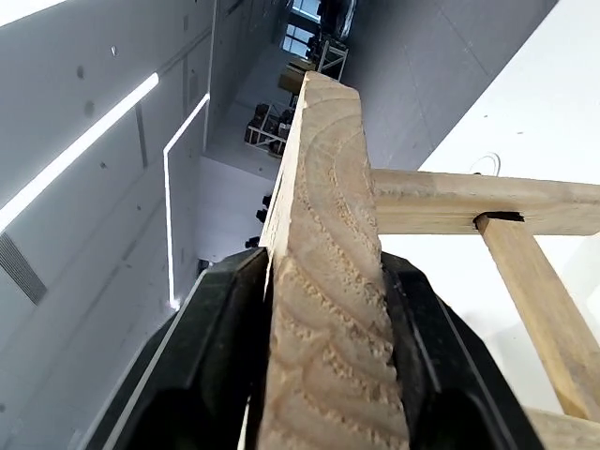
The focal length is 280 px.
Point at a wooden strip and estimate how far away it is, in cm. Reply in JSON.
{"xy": [565, 344], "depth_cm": 11.9}
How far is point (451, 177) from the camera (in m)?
0.13
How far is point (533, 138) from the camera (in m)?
0.28
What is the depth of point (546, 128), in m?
0.27
